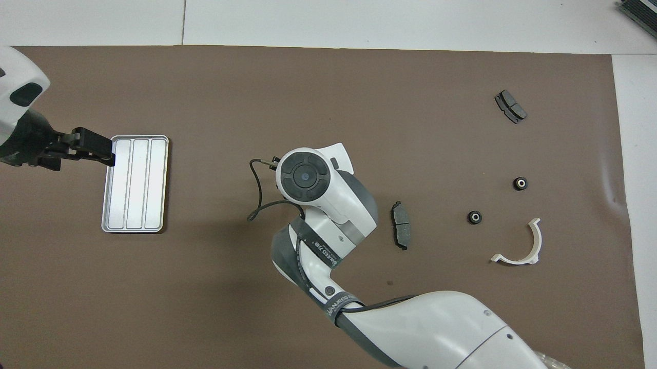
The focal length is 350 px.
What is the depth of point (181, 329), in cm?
82.3
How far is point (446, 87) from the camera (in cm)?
92.1
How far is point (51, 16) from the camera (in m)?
0.951
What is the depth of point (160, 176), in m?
0.864
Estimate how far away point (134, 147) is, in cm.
88.8
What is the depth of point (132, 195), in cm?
86.1
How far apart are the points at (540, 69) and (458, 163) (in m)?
0.342
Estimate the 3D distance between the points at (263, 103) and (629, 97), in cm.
95.4
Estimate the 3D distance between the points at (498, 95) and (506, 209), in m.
0.298
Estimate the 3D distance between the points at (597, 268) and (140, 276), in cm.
110.2
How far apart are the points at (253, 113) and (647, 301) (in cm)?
107.0
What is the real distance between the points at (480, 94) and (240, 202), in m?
0.675
